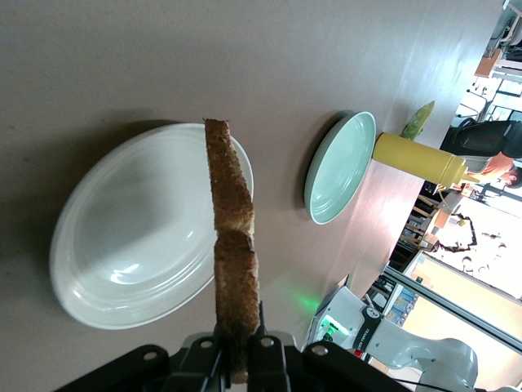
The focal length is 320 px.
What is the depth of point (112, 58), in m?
0.206
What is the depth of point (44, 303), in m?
0.242
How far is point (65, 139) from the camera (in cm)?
20.5
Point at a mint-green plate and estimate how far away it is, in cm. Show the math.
Position in the image: (343, 154)
Opposite edges: (312, 219), (366, 111)
Size in pixels = √((366 − 312)² + (219 − 111)²) = 121 px
Physical size ≈ 19.2 cm
Depth = focal length × physical size / size in pixels = 320 × 19.2 / 121 = 50.8 cm
